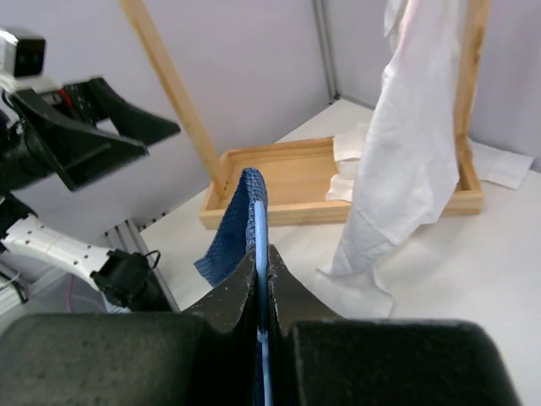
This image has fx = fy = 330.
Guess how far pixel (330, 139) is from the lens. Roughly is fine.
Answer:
Around 32 inches.
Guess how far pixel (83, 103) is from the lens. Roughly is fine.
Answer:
Around 15 inches.
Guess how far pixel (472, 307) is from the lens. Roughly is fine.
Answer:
Around 20 inches.
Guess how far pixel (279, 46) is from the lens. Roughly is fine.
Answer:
Around 35 inches.
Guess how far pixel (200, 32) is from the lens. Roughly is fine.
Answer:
Around 30 inches.
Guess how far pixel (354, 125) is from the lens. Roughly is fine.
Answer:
Around 36 inches.
